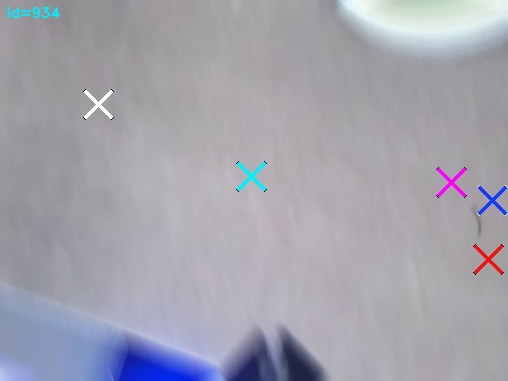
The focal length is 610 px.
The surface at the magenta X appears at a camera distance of 34 centimetres.
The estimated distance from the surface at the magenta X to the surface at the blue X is 2 centimetres.
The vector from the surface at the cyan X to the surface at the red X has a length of 14 centimetres.
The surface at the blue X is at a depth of 33 centimetres.
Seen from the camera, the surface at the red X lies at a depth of 33 centimetres.
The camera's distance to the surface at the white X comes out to 41 centimetres.
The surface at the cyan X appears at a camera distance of 37 centimetres.
